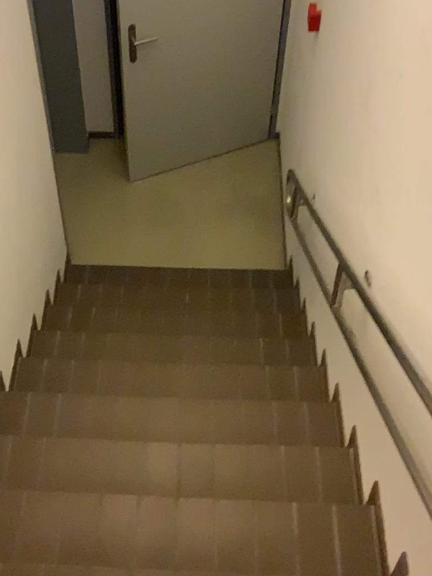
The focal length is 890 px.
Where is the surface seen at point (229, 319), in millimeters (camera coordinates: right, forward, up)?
(60, 4019, -140)

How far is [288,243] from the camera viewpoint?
4680 millimetres

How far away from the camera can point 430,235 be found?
1.95 metres

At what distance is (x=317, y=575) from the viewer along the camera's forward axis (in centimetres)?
228

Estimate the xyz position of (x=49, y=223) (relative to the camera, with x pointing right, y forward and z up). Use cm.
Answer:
(-80, 421, 31)

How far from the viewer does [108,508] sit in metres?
2.51

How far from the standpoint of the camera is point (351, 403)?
9.39 feet

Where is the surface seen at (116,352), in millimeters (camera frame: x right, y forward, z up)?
(-403, 3588, -263)

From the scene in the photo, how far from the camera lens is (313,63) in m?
4.14

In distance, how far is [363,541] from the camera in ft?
7.97

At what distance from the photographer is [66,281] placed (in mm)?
4451

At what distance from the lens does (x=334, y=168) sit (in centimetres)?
340
